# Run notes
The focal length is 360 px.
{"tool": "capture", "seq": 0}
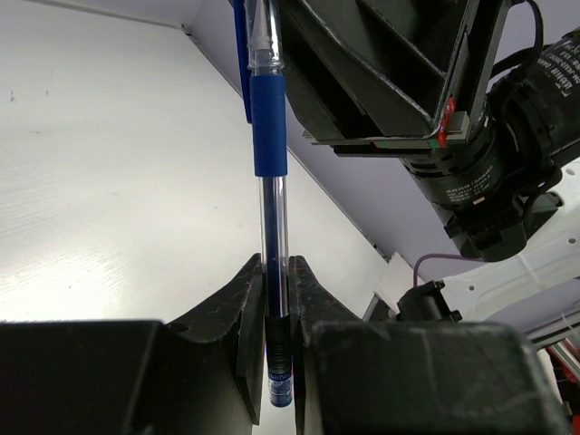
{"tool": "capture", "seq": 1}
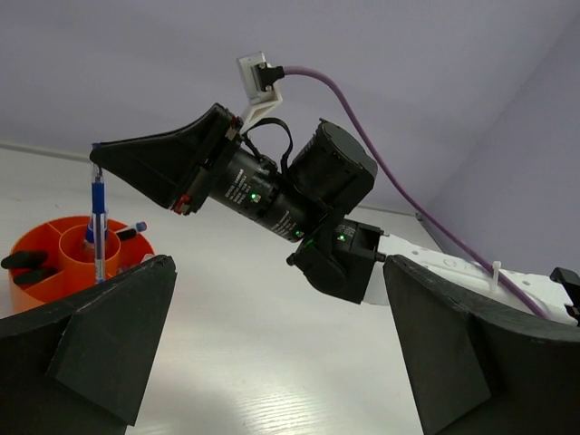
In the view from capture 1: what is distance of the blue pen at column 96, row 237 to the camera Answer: 32.4cm
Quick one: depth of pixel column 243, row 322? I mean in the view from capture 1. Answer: 53.9cm
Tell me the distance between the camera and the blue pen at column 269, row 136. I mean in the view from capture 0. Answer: 10.0cm
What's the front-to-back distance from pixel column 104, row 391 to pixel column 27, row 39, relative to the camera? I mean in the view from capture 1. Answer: 46.8cm
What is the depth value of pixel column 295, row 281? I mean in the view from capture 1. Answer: 65.5cm
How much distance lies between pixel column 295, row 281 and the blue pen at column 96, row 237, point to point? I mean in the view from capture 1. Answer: 39.1cm
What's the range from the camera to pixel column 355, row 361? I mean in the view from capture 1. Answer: 57.0cm
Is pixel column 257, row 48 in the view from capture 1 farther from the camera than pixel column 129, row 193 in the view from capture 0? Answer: Yep
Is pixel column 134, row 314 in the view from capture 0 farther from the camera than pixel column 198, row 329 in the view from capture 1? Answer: Nope
